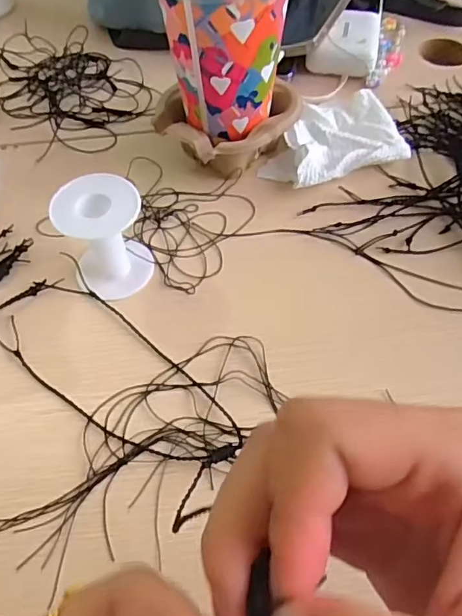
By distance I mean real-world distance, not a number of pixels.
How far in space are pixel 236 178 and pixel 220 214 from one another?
0.128 ft

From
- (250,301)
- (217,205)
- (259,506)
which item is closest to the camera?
(259,506)

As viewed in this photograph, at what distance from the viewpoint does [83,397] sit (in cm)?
32.9

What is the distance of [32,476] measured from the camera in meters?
0.303

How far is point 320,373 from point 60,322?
0.184m

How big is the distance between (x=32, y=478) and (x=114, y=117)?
0.344 meters

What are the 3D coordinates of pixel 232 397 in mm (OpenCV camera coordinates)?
(1, 57, 325)

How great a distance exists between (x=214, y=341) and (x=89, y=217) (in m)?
0.116

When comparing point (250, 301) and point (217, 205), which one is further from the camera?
point (217, 205)

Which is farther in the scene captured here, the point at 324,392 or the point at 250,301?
the point at 250,301

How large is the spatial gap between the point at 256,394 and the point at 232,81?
0.224 meters

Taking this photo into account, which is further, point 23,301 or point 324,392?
point 23,301

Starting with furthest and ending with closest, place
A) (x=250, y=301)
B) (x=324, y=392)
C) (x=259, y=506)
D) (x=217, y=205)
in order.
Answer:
(x=217, y=205) > (x=250, y=301) > (x=324, y=392) > (x=259, y=506)

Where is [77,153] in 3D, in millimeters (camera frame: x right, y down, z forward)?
(-140, -141, 469)

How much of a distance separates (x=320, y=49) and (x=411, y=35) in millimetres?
142

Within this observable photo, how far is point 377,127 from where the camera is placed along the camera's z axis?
1.475 feet

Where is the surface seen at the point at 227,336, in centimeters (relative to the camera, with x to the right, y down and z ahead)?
(-0.3, 2.0, 35.3)

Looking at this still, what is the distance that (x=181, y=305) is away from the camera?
14.49 inches

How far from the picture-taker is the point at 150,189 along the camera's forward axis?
1.431 feet

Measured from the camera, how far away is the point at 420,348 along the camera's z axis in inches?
13.59

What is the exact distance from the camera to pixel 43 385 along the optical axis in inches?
13.20

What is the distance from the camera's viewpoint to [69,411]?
325 millimetres

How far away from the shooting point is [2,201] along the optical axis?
43.2cm
